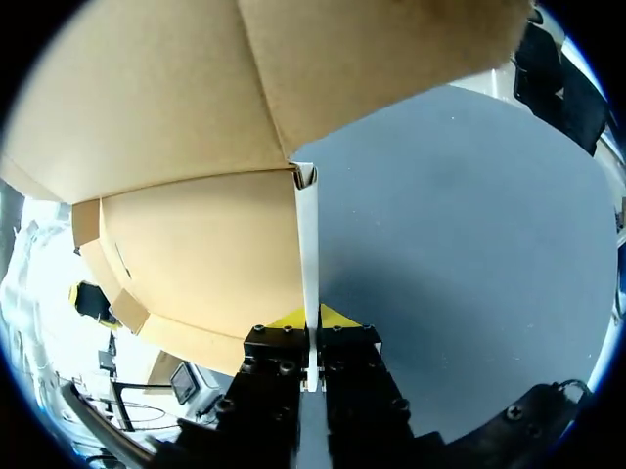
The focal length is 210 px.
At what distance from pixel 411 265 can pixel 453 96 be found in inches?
13.78

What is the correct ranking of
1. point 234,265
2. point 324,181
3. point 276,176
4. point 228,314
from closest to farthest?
1. point 276,176
2. point 234,265
3. point 228,314
4. point 324,181

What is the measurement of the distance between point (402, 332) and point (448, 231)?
11.9 centimetres

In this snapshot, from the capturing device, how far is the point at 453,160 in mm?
220

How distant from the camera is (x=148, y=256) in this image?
4.99 inches

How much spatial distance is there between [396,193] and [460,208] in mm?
83

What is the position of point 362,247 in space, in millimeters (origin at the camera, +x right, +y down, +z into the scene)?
(54, 15, 231)

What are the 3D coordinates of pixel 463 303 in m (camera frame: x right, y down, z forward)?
(0.147, 0.068, 0.157)

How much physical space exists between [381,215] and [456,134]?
0.616 ft

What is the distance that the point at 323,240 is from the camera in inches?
10.12

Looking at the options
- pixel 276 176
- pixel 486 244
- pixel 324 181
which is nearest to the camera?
pixel 276 176

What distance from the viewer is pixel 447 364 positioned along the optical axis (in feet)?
0.455

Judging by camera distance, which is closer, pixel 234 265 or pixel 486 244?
pixel 234 265

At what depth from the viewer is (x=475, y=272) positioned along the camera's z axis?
162mm

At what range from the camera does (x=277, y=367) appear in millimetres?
64

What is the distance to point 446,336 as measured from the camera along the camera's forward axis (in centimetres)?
15.2

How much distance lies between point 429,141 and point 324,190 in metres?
0.179

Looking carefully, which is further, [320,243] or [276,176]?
[320,243]

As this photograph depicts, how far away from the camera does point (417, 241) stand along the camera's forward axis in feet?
0.673

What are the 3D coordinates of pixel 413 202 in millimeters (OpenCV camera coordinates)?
(118, -39, 225)

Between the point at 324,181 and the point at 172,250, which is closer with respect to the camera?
the point at 172,250

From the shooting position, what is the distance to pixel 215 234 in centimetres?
10.8

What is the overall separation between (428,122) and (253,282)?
339mm
